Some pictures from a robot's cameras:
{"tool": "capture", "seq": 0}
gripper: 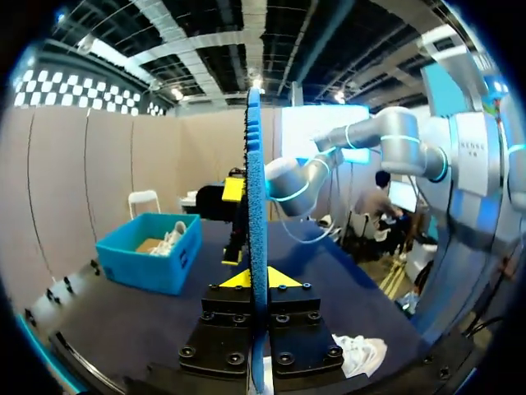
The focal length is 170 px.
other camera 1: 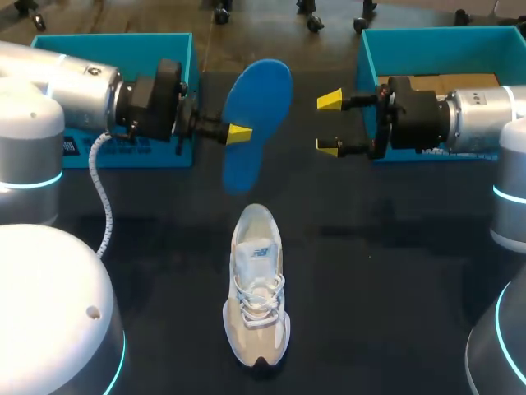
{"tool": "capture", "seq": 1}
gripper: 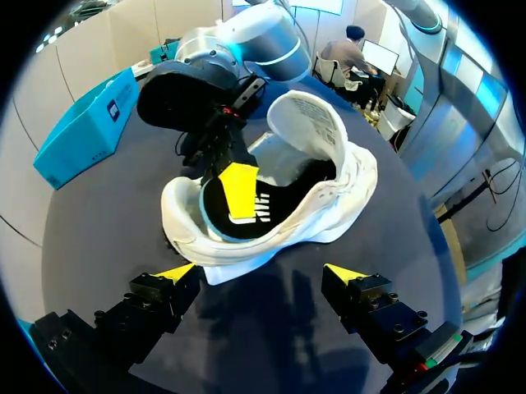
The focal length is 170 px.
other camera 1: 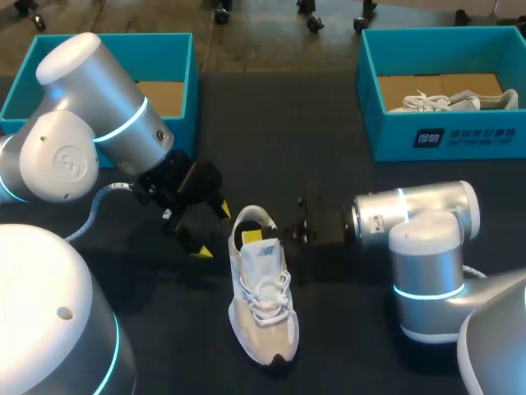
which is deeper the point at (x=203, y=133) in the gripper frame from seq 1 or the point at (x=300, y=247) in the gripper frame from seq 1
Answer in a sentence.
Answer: The farther one is the point at (x=300, y=247) in the gripper frame from seq 1.
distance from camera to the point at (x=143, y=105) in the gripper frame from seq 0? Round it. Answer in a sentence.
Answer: It's about 4.6 m away.
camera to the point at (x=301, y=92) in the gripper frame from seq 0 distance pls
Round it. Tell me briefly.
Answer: About 4.9 m from the camera.
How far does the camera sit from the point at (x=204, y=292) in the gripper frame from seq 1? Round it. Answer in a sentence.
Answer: The depth is 0.2 m.
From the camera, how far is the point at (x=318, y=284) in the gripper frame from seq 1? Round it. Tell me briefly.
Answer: 0.2 m.
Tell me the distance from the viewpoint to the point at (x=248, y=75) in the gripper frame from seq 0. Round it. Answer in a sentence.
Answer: The camera is 4.6 m from the point at (x=248, y=75) in the gripper frame from seq 0.
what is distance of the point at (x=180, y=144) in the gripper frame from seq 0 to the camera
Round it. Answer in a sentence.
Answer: The point at (x=180, y=144) in the gripper frame from seq 0 sits about 2.5 m away.
